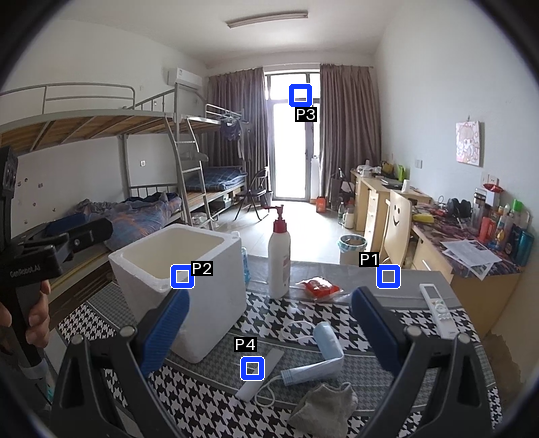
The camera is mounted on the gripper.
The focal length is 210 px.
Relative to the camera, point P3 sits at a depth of 335.2 centimeters.
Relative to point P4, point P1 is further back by 20.6 centimeters.
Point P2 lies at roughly 23.5 centimeters from the camera.
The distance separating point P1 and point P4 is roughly 40.9 centimeters.
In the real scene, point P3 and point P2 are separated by 414.8 centimeters, point to point.
